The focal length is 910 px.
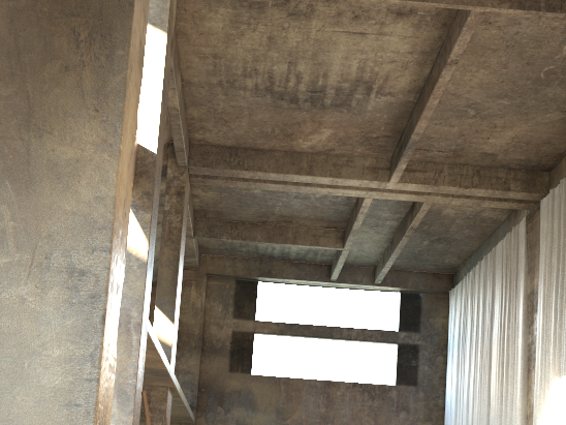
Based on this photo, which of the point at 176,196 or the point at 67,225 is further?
the point at 176,196

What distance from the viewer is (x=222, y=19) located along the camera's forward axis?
15.9 metres

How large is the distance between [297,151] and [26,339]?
15916 mm

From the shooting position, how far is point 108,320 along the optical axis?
18.2ft

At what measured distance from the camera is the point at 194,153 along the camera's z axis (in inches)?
823

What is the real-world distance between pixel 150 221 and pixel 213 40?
16.2ft

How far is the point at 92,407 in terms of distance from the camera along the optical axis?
206 inches

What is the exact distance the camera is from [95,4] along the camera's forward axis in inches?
237

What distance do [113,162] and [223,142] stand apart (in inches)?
596

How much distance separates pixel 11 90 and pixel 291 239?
20386 mm

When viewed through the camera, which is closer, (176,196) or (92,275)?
(92,275)

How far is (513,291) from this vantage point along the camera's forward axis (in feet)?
72.7

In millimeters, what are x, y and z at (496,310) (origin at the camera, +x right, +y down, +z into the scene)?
(5521, 2528, 23623)

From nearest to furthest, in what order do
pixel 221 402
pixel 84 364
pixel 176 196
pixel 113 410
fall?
pixel 84 364 < pixel 113 410 < pixel 176 196 < pixel 221 402

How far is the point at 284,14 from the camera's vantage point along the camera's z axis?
617 inches

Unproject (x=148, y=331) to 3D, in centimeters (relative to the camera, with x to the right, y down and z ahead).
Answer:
(-198, 172, 1322)

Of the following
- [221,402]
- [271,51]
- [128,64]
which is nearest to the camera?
[128,64]

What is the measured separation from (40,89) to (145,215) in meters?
7.00

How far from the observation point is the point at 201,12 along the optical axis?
1577cm

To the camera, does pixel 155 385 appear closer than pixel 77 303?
No

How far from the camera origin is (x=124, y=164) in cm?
590

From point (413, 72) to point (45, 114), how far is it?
40.1 ft

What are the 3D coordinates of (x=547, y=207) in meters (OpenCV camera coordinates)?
(5.80, -0.08, 20.49)
